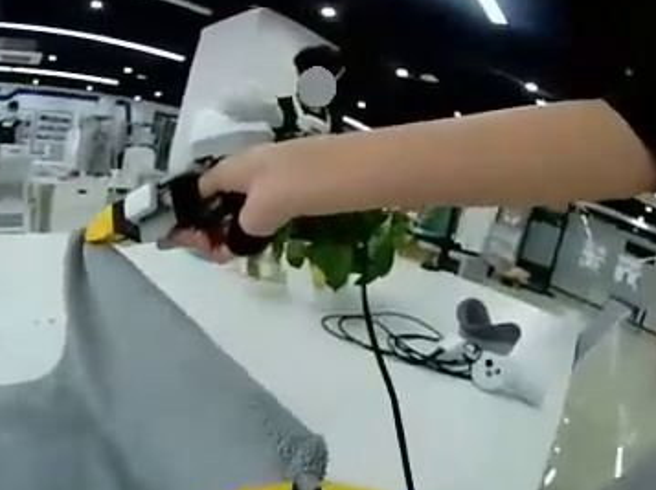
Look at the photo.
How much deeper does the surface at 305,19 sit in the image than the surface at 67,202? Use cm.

Just about 134.8 centimetres.

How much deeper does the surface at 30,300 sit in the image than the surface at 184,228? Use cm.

Just about 18.9 centimetres.

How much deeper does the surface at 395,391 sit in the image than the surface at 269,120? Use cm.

Just about 20.9 centimetres.

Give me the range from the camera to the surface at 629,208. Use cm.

I'd say 495.4 centimetres.

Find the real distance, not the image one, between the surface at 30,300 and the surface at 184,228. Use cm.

My estimate is 41.7 centimetres.

